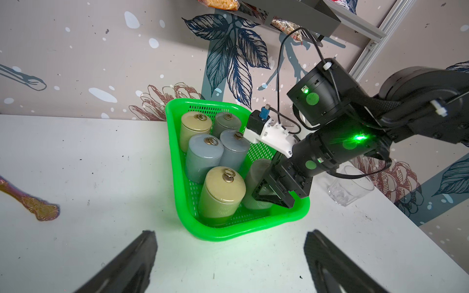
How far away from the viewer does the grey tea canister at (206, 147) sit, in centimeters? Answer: ~35.7 cm
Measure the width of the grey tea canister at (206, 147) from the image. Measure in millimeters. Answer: ~73 mm
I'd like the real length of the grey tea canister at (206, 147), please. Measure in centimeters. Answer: ~11.0 cm
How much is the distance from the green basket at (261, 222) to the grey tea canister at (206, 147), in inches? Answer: ~7.0 in
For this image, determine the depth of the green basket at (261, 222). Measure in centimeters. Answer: ~26.0 cm
